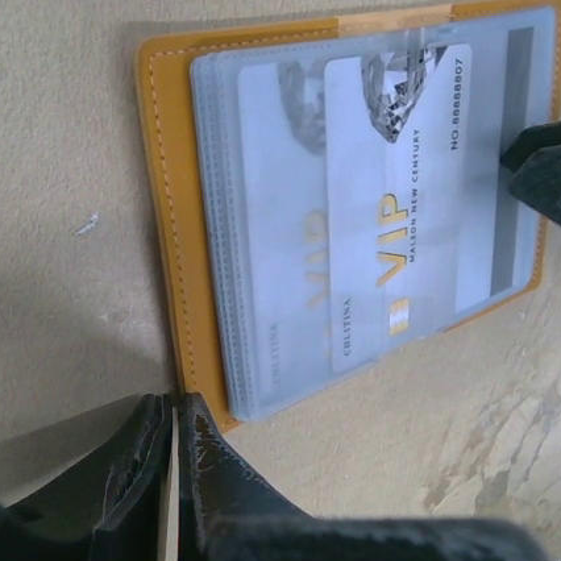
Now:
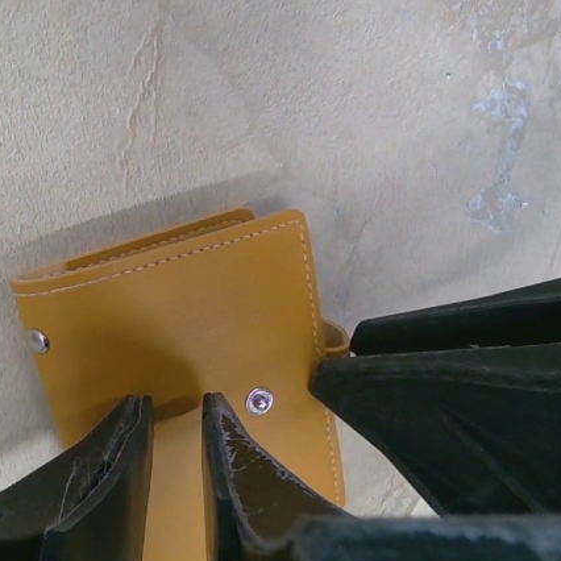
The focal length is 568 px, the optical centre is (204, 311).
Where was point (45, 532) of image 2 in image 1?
on the gripper
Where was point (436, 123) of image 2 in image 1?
out of view
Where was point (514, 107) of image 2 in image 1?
out of view
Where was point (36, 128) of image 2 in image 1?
out of view
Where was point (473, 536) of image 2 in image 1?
on the gripper
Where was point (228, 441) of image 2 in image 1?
on the gripper
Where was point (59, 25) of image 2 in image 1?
out of view
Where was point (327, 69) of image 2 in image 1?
out of view
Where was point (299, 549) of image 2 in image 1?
on the gripper
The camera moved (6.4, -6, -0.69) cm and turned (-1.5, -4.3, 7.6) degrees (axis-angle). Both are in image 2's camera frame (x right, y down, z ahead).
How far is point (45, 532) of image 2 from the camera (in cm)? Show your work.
Same point in image 1: it moves with the camera, so can't triangulate
Depth by eye ≈ 6.0 cm
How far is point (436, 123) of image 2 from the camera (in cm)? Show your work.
Same point in image 1: out of view, so can't triangulate
Depth by eye ≈ 19.8 cm
